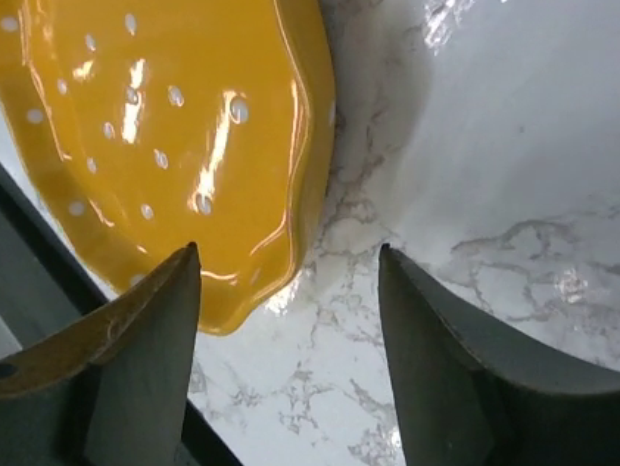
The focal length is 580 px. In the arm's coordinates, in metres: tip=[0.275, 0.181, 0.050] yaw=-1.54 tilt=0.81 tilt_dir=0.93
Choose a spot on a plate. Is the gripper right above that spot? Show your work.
Plate: pixel (159, 61)
Going straight down, the gripper lands at: (373, 208)
Offset right in the image ≈ -0.084 m
Offset up in the image ≈ 0.038 m
Image right, in the arm's axes = (cos(yaw), sin(yaw)) = (cos(-1.54), sin(-1.54)) = (0.031, -1.000)
Image up, in the arm's axes = (-sin(yaw), cos(yaw)) = (1.000, 0.031)
Move = offset right × image right + offset up × image up = -0.084 × (0.031, -1.000) + 0.038 × (1.000, 0.031) = (0.035, 0.085) m
New position = tip + move = (0.275, 0.181) + (0.035, 0.085) = (0.310, 0.266) m
Distance to move = √(0.035² + 0.085²) = 0.092 m
Lined up (within 0.02 m)? 0.092 ≥ 0.02, so no
